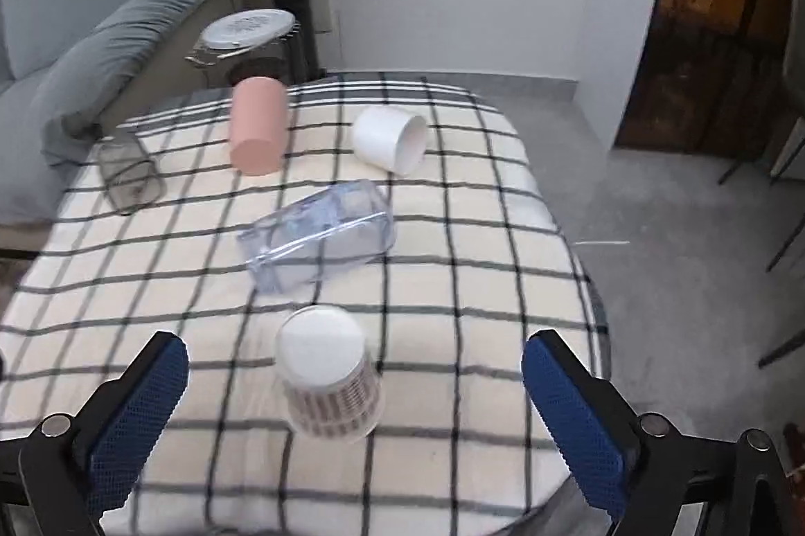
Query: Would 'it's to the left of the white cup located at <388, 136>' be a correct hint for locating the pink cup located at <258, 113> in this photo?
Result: yes
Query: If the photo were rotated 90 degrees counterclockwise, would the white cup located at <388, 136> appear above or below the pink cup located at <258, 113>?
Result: above
